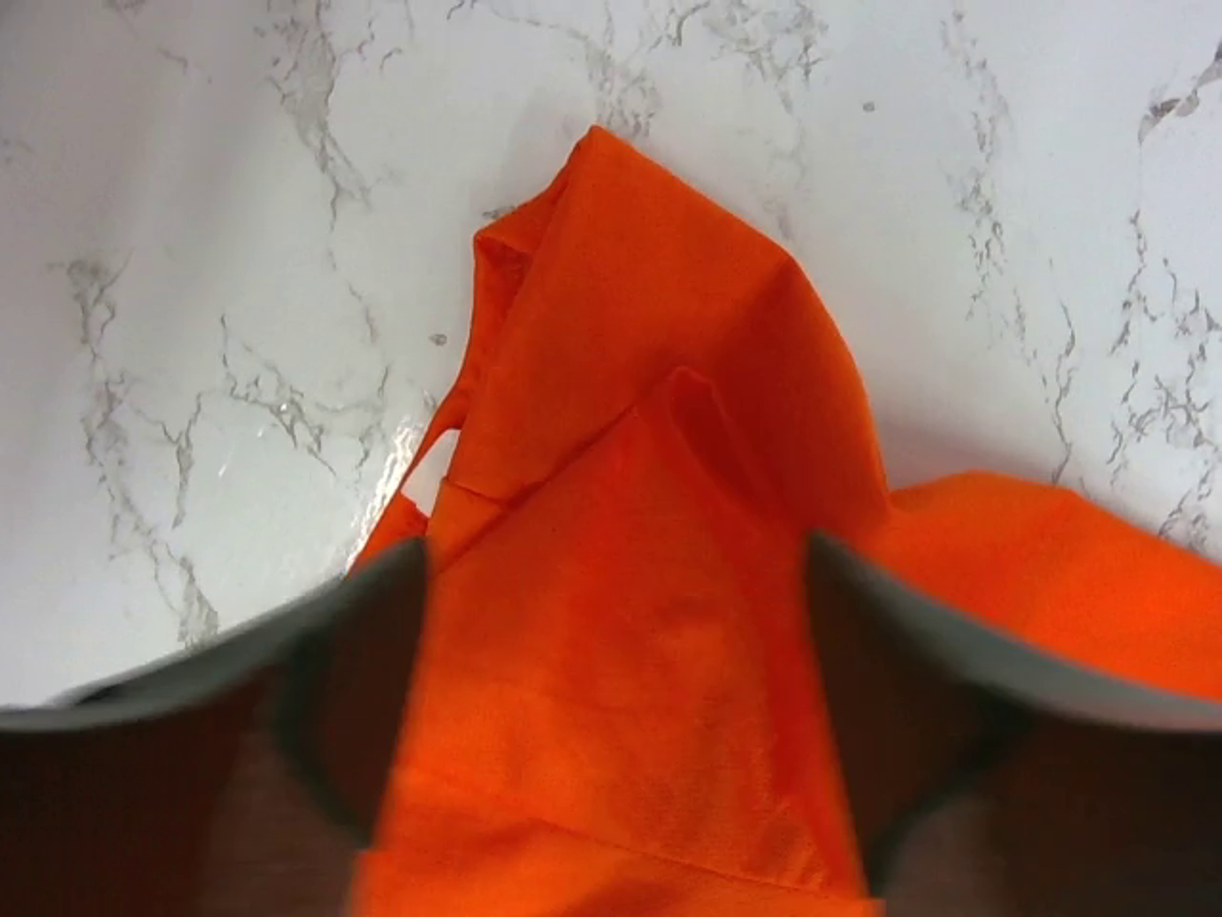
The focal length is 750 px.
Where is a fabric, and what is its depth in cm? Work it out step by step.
Location: (617, 749)
Edges: (382, 522), (1121, 522)
Size in the image = 1121 - 382 = 739 px
True size: about 21.1 cm
Depth = focal length * true size / size in the image = 750 * 21.1 / 739 = 21.4 cm
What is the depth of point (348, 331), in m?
0.203
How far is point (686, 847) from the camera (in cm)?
20.2
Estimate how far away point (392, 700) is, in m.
0.144
